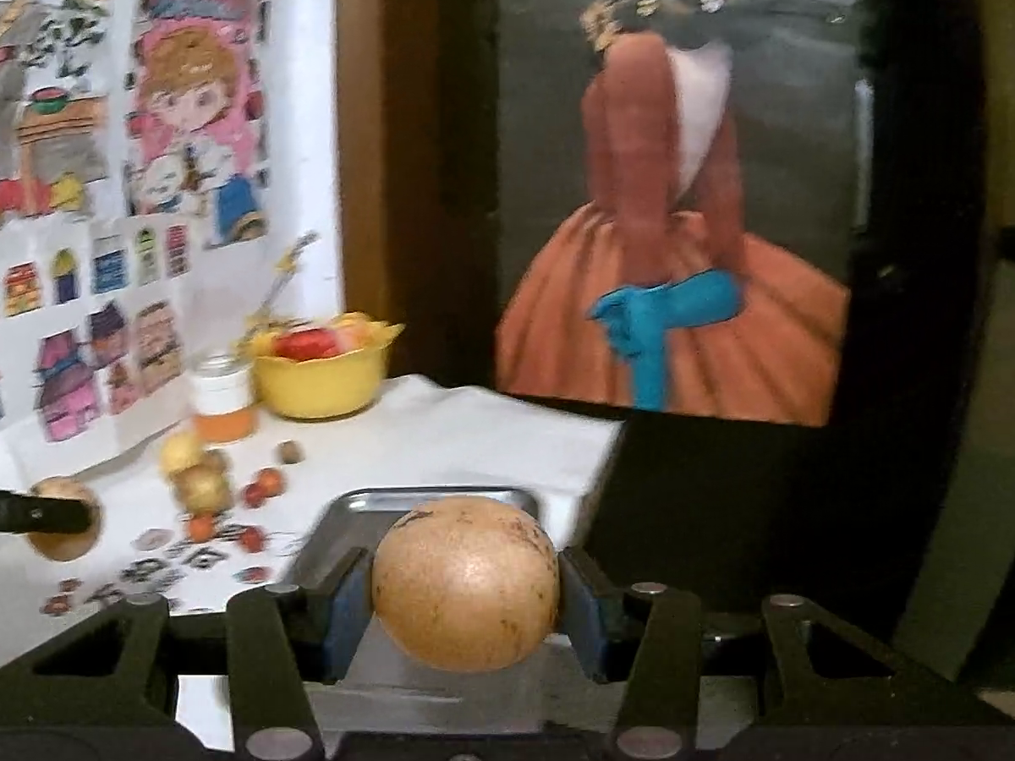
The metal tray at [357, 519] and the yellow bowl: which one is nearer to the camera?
metal tray
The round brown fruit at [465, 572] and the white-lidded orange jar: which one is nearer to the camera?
round brown fruit
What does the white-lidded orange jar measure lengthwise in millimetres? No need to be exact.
114
